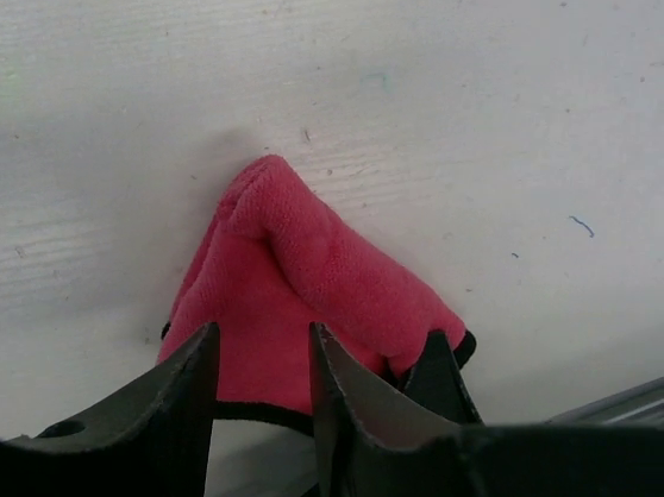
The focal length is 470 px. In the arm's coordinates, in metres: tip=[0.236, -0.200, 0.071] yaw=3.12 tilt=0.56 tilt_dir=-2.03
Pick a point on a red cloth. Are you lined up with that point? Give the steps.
Red cloth: pixel (279, 264)
Going straight down, the gripper lands at: (245, 283)
Error right in the picture ≈ 0.014 m
Error up in the picture ≈ 0.006 m
Picture right, in the arm's axes = (cos(yaw), sin(yaw)) = (cos(3.12), sin(3.12)) = (-1.000, 0.022)
Picture up, in the arm's axes = (-sin(yaw), cos(yaw)) = (-0.022, -1.000)
Move = error right * picture right + error up * picture up = 0.014 * (-1.000, 0.022) + 0.006 * (-0.022, -1.000) = (-0.014, -0.006) m
Target = tip + move = (0.236, -0.200) + (-0.014, -0.006) = (0.222, -0.206) m
Length of the move = sqrt((-0.014)^2 + (-0.006)^2) = 0.015 m
Lined up (within 0.02 m)? 0.015 < 0.02, so yes
